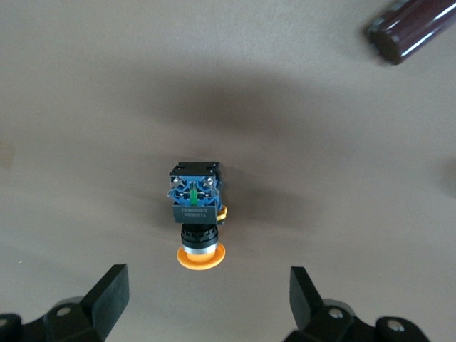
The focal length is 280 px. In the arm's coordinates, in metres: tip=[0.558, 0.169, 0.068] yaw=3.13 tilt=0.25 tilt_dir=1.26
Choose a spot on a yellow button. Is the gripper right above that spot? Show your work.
Yellow button: pixel (196, 216)
Going straight down, the gripper lands at: (219, 227)
Offset right in the image ≈ -0.017 m
Offset up in the image ≈ 0.013 m
Image right, in the arm's axes = (cos(yaw), sin(yaw)) = (cos(3.13), sin(3.13)) = (-1.000, 0.012)
Image up, in the arm's axes = (-sin(yaw), cos(yaw)) = (-0.012, -1.000)
Move = offset right × image right + offset up × image up = -0.017 × (-1.000, 0.012) + 0.013 × (-0.012, -1.000) = (0.017, -0.013) m
New position = tip + move = (0.558, 0.169) + (0.017, -0.013) = (0.575, 0.156) m
Length of the move = √(0.017² + (-0.013)²) = 0.021 m
Lined up (within 0.02 m)? 0.021 ≥ 0.02, so no
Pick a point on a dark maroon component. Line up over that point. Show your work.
Dark maroon component: pixel (417, 29)
Going straight down, the gripper lands at: (219, 227)
Offset right in the image ≈ 0.111 m
Offset up in the image ≈ 0.133 m
Image right, in the arm's axes = (cos(yaw), sin(yaw)) = (cos(3.13), sin(3.13)) = (-1.000, 0.012)
Image up, in the arm's axes = (-sin(yaw), cos(yaw)) = (-0.012, -1.000)
Move = offset right × image right + offset up × image up = 0.111 × (-1.000, 0.012) + 0.133 × (-0.012, -1.000) = (-0.113, -0.132) m
New position = tip + move = (0.558, 0.169) + (-0.113, -0.132) = (0.445, 0.037) m
Length of the move = √((-0.113)² + (-0.132)²) = 0.174 m
Lined up already (within 0.02 m)? 0.174 ≥ 0.02, so no
